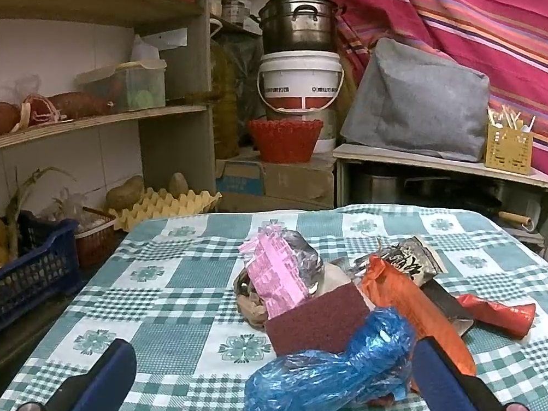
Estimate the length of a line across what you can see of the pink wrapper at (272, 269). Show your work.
Actual size ~ 5.1 cm
Endpoints: (250, 281), (295, 259)
Apparent size = sqrt((295 - 250)**2 + (281 - 259)**2) = 50 px
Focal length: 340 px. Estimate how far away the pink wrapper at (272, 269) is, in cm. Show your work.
Distance from the camera = focal length * actual size / apparent size = 340 * 5.1 / 50 = 34.7 cm
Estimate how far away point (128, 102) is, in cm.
68.4
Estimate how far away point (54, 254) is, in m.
0.490
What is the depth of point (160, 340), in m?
0.321
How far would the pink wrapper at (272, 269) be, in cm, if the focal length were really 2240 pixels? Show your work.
Distance from the camera = focal length * actual size / apparent size = 2240 * 5.1 / 50 = 228.5 cm
